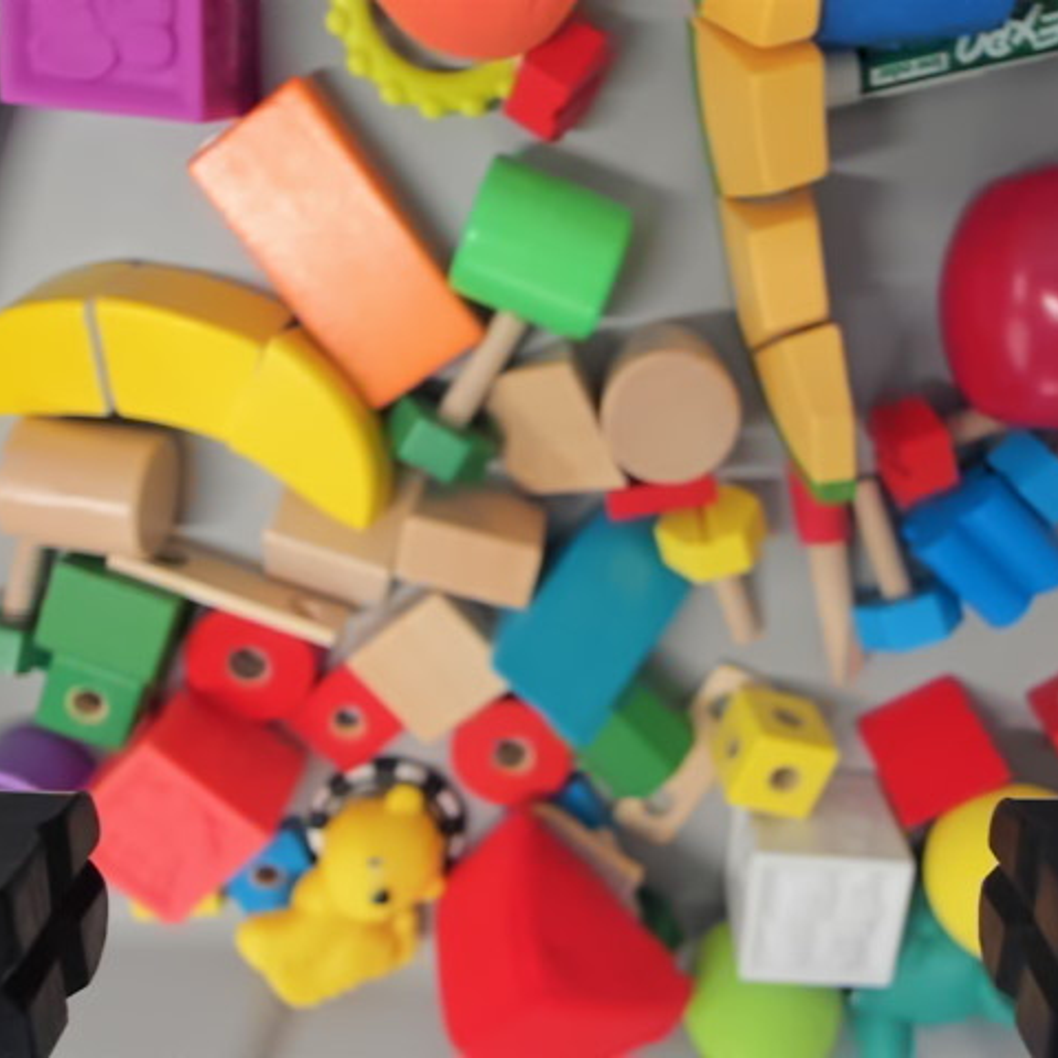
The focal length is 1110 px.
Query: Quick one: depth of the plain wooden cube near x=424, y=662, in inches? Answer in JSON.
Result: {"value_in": 15.6}
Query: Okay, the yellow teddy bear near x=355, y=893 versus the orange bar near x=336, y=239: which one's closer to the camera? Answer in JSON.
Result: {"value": "orange bar"}
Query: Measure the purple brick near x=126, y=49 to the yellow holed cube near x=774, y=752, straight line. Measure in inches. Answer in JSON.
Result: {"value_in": 11.4}
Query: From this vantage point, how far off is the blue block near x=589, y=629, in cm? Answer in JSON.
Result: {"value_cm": 37.0}
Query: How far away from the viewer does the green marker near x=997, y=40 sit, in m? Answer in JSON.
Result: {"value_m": 0.327}
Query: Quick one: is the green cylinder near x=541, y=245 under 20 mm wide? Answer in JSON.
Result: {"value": false}
